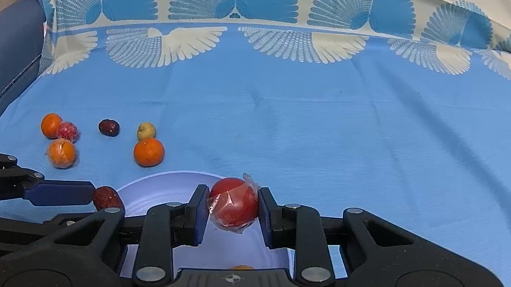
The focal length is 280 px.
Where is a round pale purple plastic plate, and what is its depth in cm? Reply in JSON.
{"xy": [222, 250], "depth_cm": 23.7}
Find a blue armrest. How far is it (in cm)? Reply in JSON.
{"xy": [6, 36], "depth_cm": 41.8}
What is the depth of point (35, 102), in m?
0.434
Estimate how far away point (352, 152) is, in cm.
32.0
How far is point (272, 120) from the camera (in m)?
0.372
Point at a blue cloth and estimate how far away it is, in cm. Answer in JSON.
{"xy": [420, 147], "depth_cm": 31.2}
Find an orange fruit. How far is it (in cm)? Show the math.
Location: (147, 152)
Opposite edges: (149, 138), (149, 166)
Apparent span = 166 - 138 = 28 px
Physical span ≈ 3.4 cm
Distance from the camera = focal length * physical span / apparent span = 280 * 3.4 / 28 = 34.0 cm
